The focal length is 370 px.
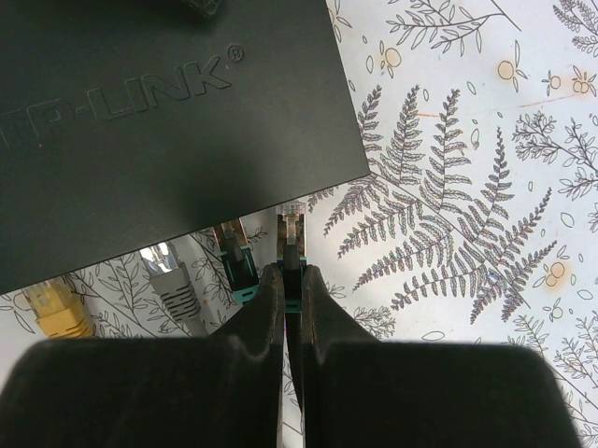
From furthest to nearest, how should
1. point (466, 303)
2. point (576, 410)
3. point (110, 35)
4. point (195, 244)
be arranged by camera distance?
1. point (576, 410)
2. point (466, 303)
3. point (195, 244)
4. point (110, 35)

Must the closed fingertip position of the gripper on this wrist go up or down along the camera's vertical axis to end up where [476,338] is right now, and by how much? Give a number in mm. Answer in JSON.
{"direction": "down", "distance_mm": 38}

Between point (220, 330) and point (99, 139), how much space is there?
0.265ft

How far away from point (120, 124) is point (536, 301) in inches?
8.36

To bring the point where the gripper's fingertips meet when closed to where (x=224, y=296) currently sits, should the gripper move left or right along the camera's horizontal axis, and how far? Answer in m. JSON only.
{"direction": "left", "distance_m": 0.032}

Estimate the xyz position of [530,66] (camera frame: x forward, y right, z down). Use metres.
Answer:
(0.170, 0.108, -0.076)

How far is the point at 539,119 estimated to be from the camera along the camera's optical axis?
176 millimetres

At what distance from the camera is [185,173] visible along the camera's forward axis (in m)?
0.127

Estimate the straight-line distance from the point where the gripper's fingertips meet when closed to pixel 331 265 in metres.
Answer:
0.026

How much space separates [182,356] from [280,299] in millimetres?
73

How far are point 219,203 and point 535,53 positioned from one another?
0.532 ft

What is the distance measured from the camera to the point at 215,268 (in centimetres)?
16.0

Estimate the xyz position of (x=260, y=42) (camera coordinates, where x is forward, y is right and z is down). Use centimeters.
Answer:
(12.5, -1.3, -6.3)

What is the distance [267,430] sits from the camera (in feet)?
0.227

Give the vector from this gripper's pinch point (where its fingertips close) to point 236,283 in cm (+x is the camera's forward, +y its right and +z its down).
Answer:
(0.0, -2.4, 0.3)

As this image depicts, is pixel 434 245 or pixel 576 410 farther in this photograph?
pixel 576 410

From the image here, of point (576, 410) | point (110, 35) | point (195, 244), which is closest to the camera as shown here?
point (110, 35)

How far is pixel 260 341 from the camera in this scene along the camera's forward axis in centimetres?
7.6

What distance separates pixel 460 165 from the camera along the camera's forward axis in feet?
0.565

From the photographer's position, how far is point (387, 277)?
6.89 inches

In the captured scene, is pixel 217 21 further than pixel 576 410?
No

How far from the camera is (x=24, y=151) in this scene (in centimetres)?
11.7

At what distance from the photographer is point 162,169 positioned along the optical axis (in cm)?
12.6

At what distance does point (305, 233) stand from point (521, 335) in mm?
133

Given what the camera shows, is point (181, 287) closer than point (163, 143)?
No

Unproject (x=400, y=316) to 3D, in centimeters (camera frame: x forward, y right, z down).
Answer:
(18.0, 5.0, 4.4)

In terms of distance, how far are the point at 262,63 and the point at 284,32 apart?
1.3 cm
